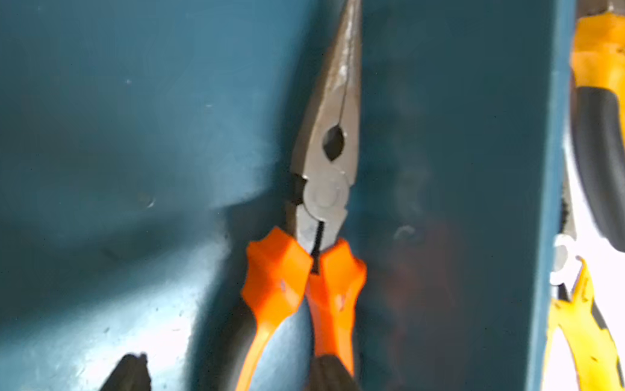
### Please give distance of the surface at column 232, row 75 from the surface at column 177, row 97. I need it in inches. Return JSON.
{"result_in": 0.7}

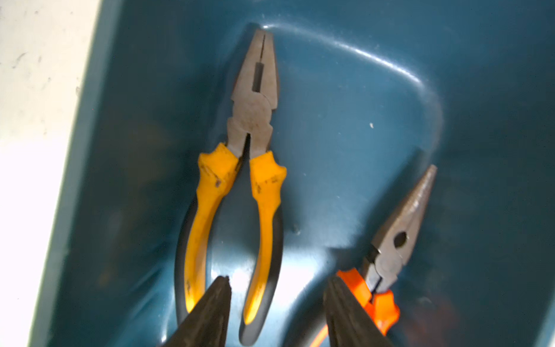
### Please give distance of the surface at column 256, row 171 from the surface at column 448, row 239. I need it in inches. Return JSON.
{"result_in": 4.2}

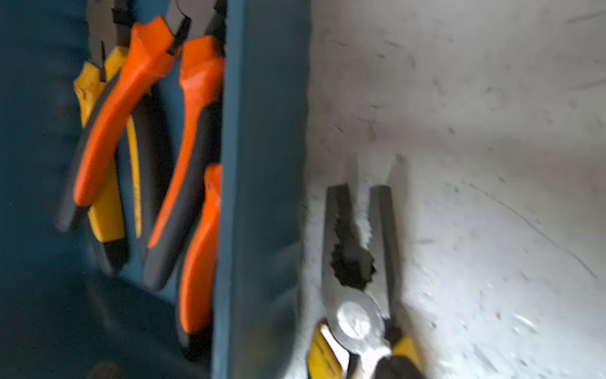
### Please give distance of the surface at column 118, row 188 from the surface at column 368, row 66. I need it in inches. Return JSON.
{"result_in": 5.8}

